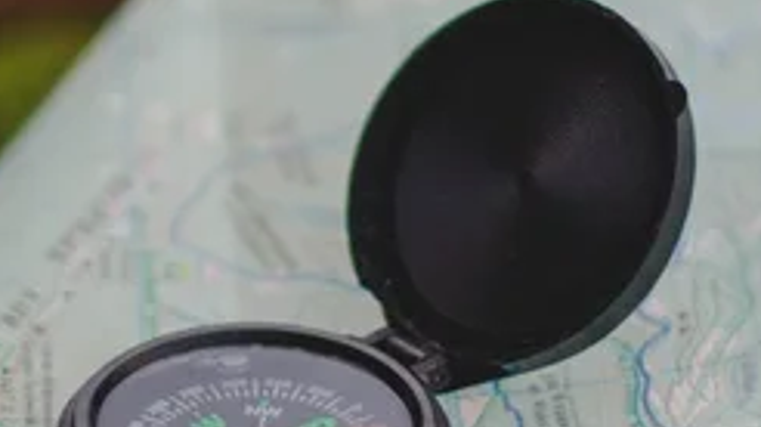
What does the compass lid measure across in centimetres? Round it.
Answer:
around 5 cm
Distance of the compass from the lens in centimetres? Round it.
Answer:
around 46 cm
